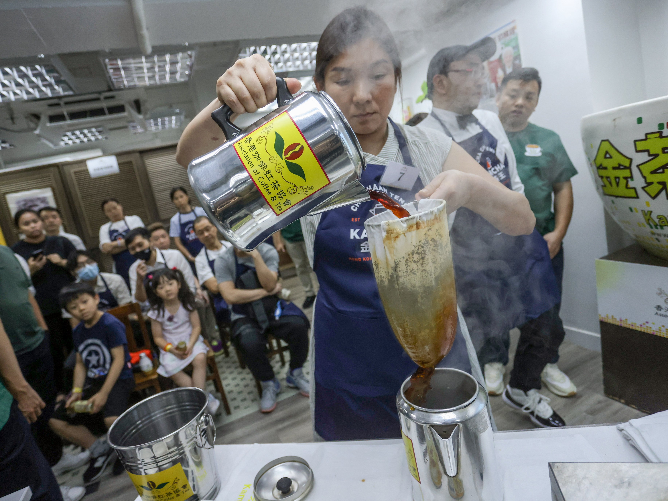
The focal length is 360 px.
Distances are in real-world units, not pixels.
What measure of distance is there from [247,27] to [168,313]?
7.48ft

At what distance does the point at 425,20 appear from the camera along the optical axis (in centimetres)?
125

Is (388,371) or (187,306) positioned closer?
(388,371)

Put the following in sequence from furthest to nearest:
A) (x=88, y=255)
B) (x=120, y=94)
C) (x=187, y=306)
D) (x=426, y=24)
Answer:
(x=120, y=94)
(x=88, y=255)
(x=187, y=306)
(x=426, y=24)

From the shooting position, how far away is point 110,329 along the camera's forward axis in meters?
2.64

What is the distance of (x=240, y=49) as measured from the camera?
365 cm

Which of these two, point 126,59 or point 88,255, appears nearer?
point 88,255

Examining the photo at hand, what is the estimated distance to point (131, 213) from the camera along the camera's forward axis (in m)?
6.87

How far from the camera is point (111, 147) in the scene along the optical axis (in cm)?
989

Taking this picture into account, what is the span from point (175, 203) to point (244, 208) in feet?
14.3

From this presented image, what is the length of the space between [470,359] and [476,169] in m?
0.56

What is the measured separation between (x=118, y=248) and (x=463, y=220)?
4277 mm

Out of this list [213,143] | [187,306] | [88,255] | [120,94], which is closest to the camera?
[213,143]

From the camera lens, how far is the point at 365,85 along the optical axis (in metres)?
0.95

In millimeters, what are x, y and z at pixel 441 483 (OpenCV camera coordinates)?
(193, 420, 648)

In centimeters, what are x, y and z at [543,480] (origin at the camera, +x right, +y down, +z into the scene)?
(43, 47, 74)

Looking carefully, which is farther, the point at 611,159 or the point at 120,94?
the point at 120,94

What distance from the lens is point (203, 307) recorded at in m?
3.75

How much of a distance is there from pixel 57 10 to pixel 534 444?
394 centimetres

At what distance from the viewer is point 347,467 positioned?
2.85 ft

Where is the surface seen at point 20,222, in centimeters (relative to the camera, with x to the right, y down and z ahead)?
(-308, -27, 344)

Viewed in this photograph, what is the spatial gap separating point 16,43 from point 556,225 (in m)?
3.99

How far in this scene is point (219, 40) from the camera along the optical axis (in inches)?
117
